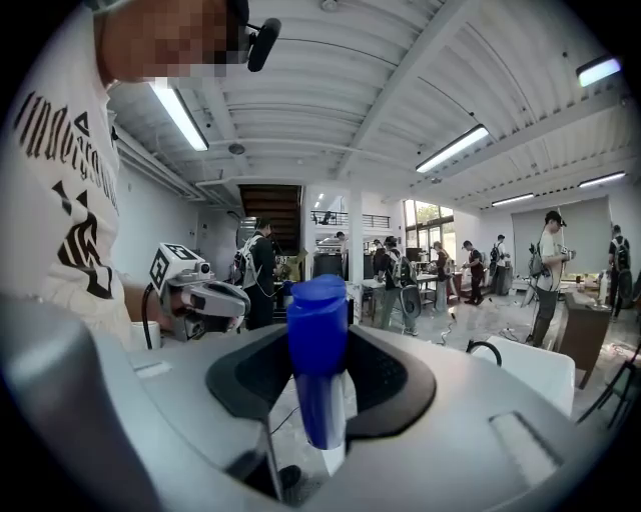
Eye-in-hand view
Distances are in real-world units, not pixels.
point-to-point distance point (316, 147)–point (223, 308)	8.3 feet.
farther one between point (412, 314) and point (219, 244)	Point (219, 244).
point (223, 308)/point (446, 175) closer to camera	Point (223, 308).
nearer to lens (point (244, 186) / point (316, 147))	Point (316, 147).
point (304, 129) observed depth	5.5 feet.
